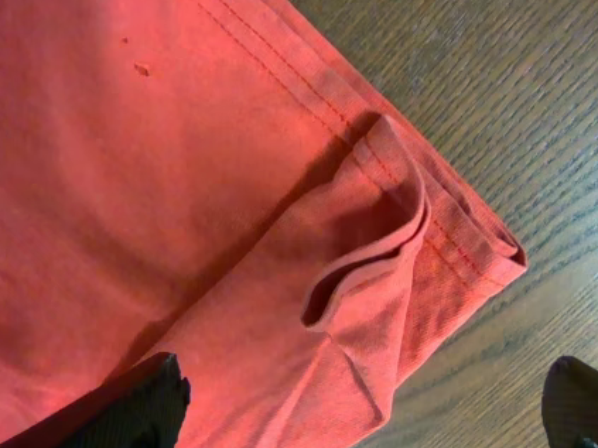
Q1. Identify whether the fabric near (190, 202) is left or right of the gripper in the image.
A1. Left

Q2. Can you tell how far the fabric is from the camera?
A2. Approximately 16.2 centimetres

